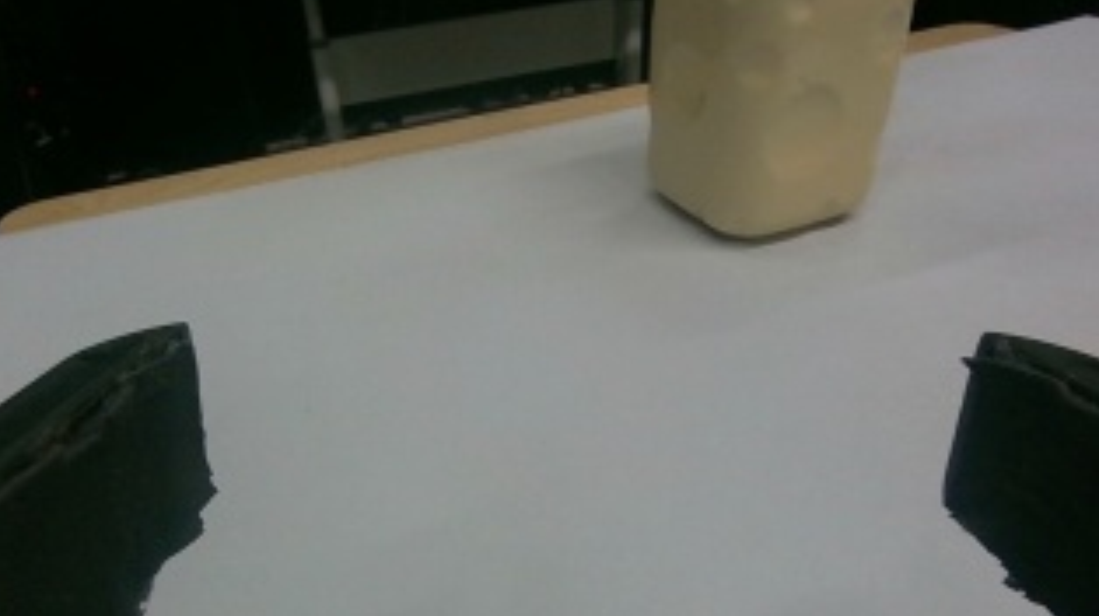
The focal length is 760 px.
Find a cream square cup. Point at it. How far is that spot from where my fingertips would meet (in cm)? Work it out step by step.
Where the fingertips would meet: at (568, 379), depth ~ 11.4 cm
Cream square cup: at (778, 36), depth ~ 27.7 cm
Ahead = object depth - fingertip depth = 27.7 - 11.4 = 16.3 cm
Right of the fingertips ~ 9.1 cm
Down from the fingertips ~ -11.5 cm
Total distance = sqrt(ahead**2 + right**2 + down**2) = sqrt(16.3**2 + 9.1**2 + (-11.5)**2) = 21.9 cm
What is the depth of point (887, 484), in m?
0.215
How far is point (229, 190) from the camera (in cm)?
41.9
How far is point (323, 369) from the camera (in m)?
0.276
